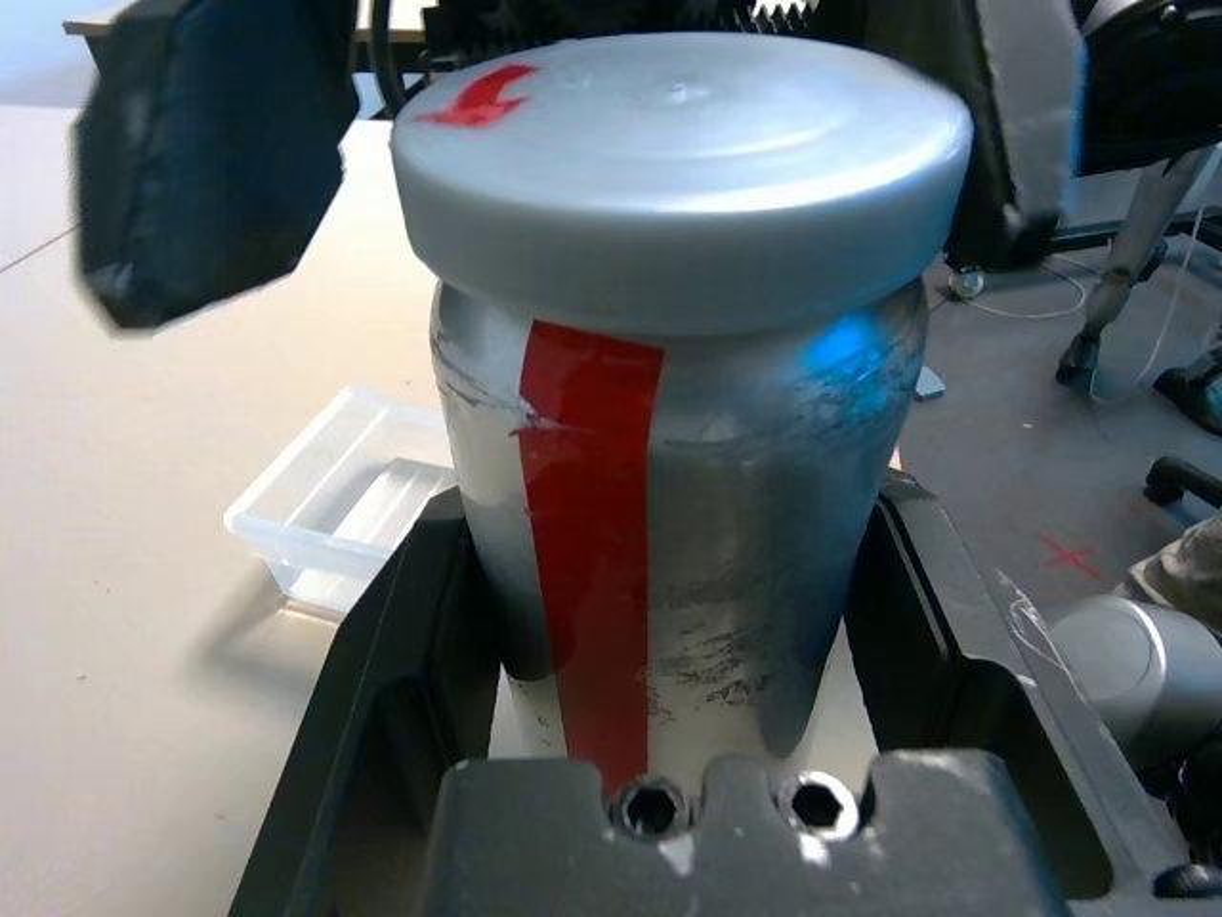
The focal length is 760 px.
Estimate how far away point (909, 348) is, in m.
0.080
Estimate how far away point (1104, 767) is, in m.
0.072
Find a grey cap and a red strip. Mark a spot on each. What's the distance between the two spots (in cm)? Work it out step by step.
Grey cap: at (694, 182), depth ≈ 6.5 cm
Red strip: at (587, 383), depth ≈ 7.4 cm
Offset in the image plane ≈ 1.9 cm
Depth offset = 7.4 - 6.5 = 0.9 cm
Distance = √(offset in the image plane² + depth offset²) = √(1.9² + 0.9²) = 2.1 cm
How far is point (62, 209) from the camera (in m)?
0.508
